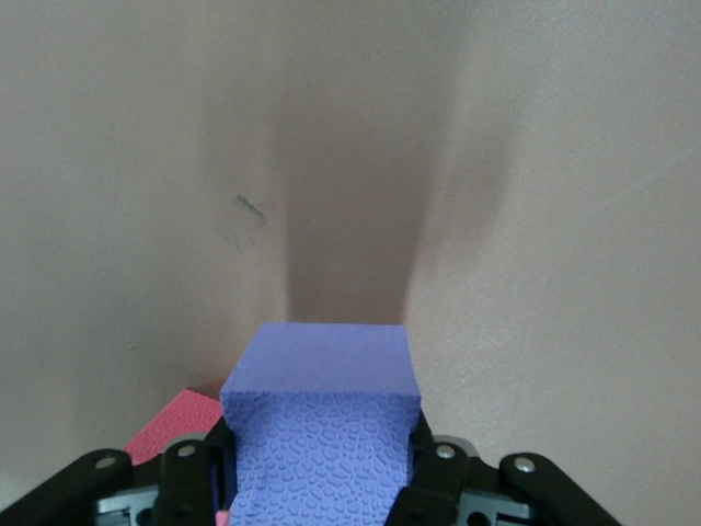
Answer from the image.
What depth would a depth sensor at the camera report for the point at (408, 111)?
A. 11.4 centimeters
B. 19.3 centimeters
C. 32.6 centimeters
B

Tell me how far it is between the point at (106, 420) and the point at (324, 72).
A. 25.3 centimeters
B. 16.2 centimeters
A

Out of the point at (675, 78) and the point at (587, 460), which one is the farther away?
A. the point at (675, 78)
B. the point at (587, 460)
B

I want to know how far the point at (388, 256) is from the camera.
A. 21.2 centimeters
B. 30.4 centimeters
A

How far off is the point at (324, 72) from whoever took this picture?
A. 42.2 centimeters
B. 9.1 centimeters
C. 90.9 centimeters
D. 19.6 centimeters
D

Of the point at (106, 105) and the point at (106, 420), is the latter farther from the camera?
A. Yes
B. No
A

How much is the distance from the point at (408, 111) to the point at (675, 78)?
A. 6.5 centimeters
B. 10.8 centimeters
B

